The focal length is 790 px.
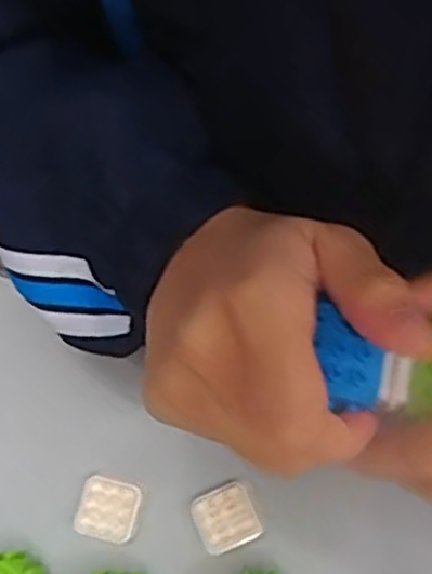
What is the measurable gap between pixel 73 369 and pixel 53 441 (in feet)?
0.118

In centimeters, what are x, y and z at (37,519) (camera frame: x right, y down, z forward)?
(-8.5, 11.1, 37.3)

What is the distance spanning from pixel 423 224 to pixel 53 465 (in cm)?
21.4

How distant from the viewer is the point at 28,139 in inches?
12.99

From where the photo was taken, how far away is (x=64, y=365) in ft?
1.258

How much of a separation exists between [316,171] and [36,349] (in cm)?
17.8

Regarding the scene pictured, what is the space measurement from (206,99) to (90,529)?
7.95 inches

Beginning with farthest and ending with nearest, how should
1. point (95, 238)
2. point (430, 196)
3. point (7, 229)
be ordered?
point (7, 229) → point (95, 238) → point (430, 196)

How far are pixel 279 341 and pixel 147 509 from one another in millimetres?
182

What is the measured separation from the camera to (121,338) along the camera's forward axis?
335 millimetres

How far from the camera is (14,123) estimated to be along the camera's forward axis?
13.28 inches

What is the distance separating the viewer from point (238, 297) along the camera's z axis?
0.752 ft

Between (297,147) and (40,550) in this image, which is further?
(40,550)

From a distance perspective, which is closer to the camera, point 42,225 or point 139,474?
point 42,225

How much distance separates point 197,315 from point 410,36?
0.103 metres

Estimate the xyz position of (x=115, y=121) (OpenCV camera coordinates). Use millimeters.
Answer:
(-39, -63, 311)

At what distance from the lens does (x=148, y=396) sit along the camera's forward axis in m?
0.261

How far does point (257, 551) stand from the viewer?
1.178 ft

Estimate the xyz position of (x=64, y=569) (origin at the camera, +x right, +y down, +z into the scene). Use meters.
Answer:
(-0.071, 0.132, 0.363)

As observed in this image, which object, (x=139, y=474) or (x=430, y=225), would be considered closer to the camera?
(x=430, y=225)

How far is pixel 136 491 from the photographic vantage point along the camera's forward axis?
0.371m

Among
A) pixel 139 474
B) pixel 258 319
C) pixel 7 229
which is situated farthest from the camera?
pixel 139 474

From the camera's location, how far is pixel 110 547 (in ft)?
1.198
